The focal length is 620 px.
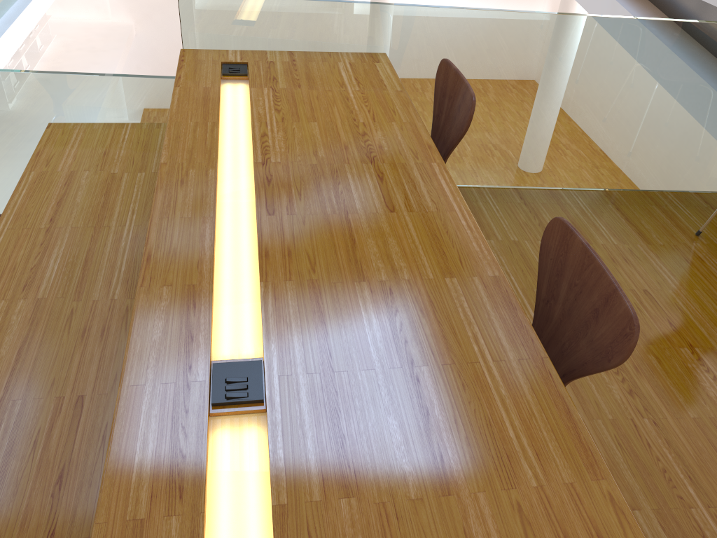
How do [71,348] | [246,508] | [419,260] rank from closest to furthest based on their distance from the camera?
[246,508] → [419,260] → [71,348]

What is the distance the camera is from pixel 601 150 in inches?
108

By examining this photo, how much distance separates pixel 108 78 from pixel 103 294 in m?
1.12

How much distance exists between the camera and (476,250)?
140 cm

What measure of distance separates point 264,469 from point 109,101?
1965 millimetres

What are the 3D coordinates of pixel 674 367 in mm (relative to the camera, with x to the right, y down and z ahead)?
(1024, 319, 2011)

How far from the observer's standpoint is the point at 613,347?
117 centimetres

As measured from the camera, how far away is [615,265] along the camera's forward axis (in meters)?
2.43

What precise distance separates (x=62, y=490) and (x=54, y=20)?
12949 millimetres

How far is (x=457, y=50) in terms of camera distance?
2.42 meters

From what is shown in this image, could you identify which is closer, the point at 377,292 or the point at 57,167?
the point at 377,292

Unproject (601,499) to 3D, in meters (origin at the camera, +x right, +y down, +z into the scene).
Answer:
(0.36, 0.34, 0.92)

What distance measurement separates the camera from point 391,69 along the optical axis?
2235 millimetres

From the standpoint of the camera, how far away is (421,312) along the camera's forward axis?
4.00 feet

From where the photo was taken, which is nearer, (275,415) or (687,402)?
(275,415)

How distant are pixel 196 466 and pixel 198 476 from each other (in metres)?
0.02

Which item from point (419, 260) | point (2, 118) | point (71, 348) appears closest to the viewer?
point (419, 260)

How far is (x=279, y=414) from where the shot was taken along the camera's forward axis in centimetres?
100

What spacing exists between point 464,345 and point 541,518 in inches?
13.7

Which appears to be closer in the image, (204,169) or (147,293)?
(147,293)

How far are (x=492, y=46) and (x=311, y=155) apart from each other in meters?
1.13

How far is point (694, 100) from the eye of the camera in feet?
8.65

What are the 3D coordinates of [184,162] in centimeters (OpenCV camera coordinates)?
(-45, -28, 161)
